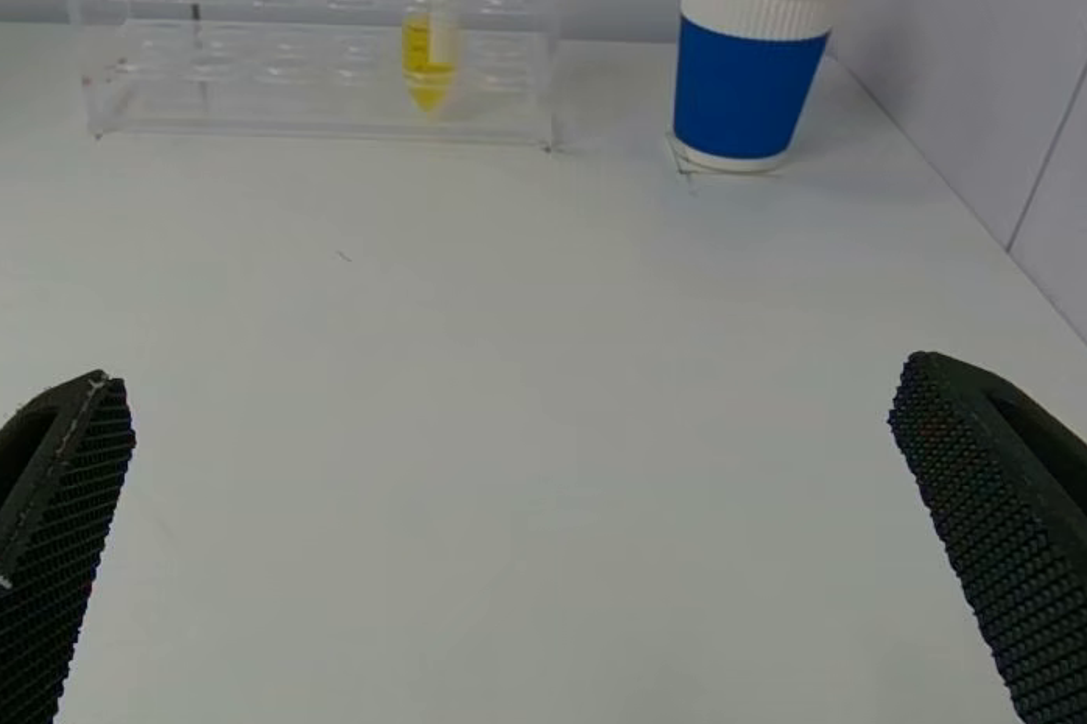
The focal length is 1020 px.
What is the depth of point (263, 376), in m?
0.360
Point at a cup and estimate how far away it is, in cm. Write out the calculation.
Position in the image: (756, 24)
Opposite edges: (679, 53), (818, 64)
Size in pixels = √((818 − 679)² + (64 − 53)²) = 139 px
Actual size ≈ 6.3 cm
Distance = focal length × actual size / size in pixels = 1020 × 6.3 / 139 = 46.2 cm
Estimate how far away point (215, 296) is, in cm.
39.9
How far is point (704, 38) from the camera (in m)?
0.466
